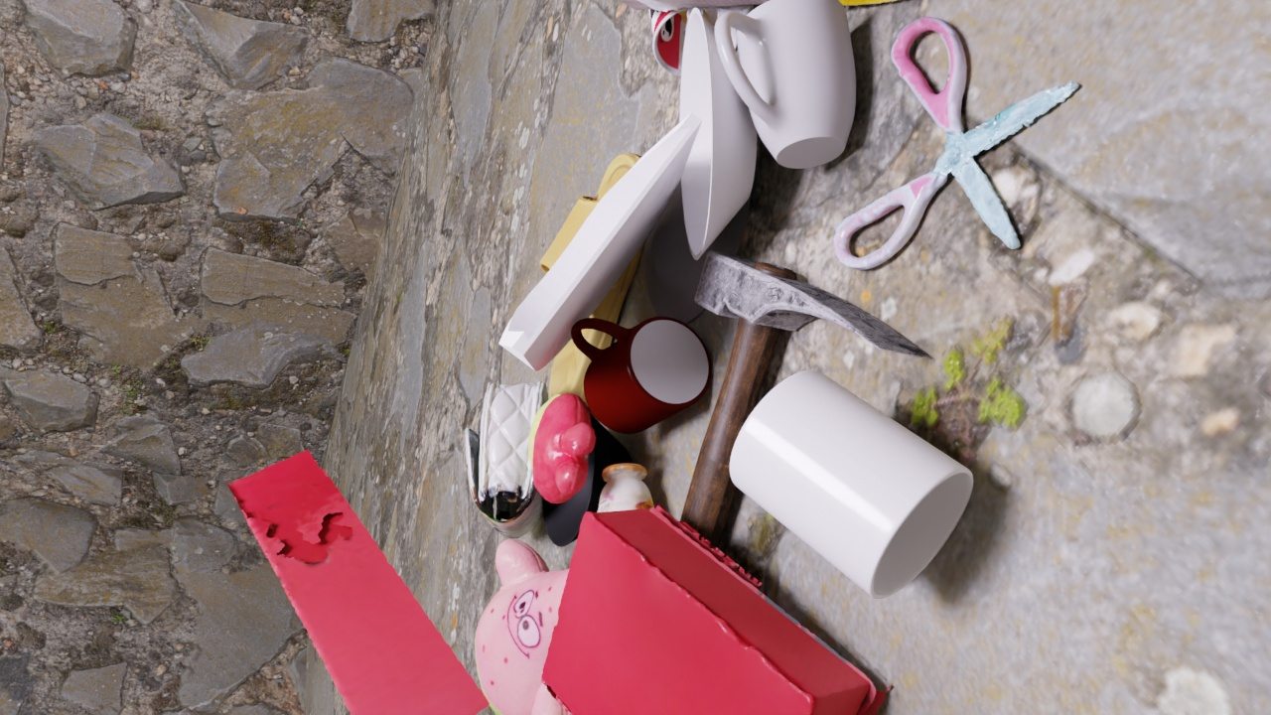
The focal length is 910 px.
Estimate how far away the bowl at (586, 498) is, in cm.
80.6
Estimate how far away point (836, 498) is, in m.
0.42
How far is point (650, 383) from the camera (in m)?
0.68
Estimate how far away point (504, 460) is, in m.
0.87
